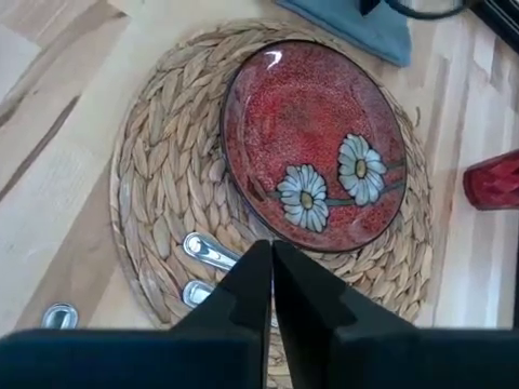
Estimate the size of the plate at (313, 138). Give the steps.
Physical size ≈ 20.8 cm
Opposite edges: (252, 54), (374, 238)
Apparent size = sqrt((374 - 252)^2 + (238 - 54)^2) = 221 px
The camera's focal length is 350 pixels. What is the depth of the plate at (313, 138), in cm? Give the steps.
Depth = focal length * physical size / apparent size = 350 * 20.8 / 221 = 32.9 cm
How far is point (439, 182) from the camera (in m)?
0.445
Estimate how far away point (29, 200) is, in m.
0.254
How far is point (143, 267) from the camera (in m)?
0.272
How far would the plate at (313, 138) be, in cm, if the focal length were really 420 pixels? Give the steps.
Depth = focal length * physical size / apparent size = 420 * 20.8 / 221 = 39.5 cm
